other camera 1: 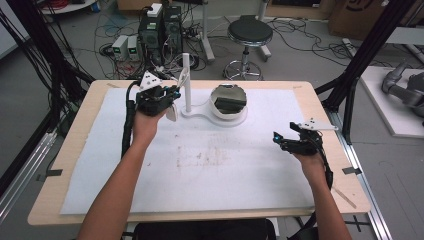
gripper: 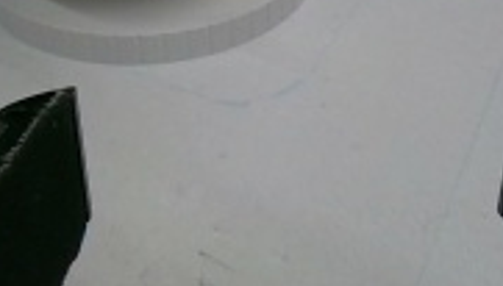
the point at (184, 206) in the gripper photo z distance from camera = 20 cm.
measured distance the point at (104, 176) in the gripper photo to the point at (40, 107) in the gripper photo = 12 cm.
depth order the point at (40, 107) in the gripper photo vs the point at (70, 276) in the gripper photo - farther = The point at (70, 276) in the gripper photo.
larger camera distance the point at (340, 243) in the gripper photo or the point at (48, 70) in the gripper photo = The point at (48, 70) in the gripper photo.
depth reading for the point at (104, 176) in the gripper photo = 21 cm.
